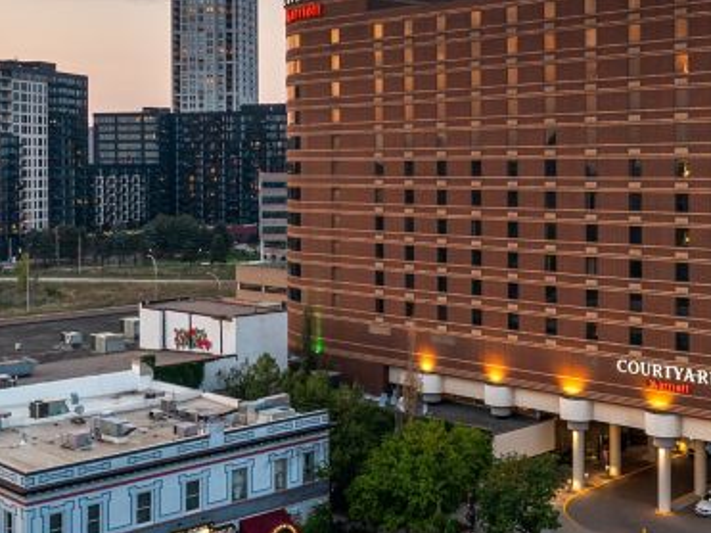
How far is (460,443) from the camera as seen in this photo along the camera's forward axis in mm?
80432

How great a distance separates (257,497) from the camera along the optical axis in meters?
76.6

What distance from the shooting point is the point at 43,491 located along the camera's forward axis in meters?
64.5

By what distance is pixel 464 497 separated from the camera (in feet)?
259

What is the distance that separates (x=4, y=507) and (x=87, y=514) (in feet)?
15.5

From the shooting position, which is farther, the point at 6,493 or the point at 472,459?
the point at 472,459

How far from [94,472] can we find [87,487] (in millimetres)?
981

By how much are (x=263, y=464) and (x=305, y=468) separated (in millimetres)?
4303

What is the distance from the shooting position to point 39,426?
261ft

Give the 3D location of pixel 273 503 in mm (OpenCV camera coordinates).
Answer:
(-5677, 16316, 77724)

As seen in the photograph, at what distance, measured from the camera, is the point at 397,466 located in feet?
254

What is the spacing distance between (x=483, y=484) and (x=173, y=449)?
828 inches

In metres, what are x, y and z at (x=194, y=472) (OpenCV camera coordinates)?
(-10.36, 13.27, 72.56)

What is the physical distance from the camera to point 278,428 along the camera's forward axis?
256 ft

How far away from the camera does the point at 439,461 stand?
256 feet

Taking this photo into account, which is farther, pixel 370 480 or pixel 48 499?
pixel 370 480

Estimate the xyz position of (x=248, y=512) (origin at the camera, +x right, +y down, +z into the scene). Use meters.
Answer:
(-7.24, 16.62, 76.12)

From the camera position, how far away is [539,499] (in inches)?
2926

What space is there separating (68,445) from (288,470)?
1556cm

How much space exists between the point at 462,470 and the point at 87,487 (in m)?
25.7

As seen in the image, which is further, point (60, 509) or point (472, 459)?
point (472, 459)
